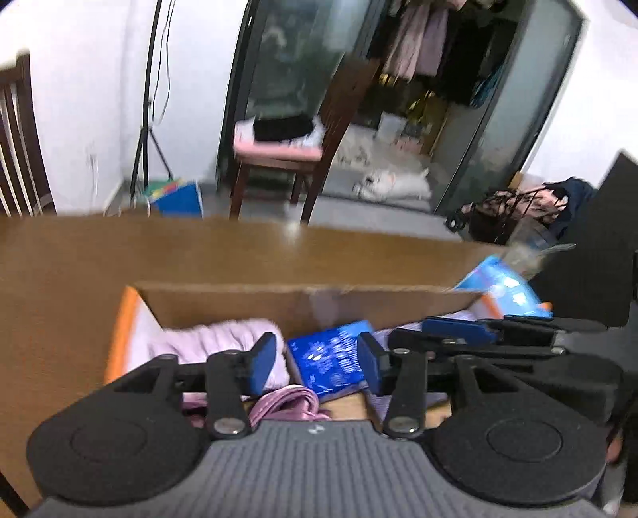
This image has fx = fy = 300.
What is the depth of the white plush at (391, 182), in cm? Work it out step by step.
Real size: about 20.4 cm
Edges: (391, 172), (392, 199)
Size in pixels = sqrt((392 - 391)^2 + (199 - 172)^2) = 27 px
Distance from the camera = focal length * real size / size in pixels = 300 * 20.4 / 27 = 226.7 cm
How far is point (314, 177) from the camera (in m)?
1.345
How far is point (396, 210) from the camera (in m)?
2.173
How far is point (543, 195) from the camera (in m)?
1.419
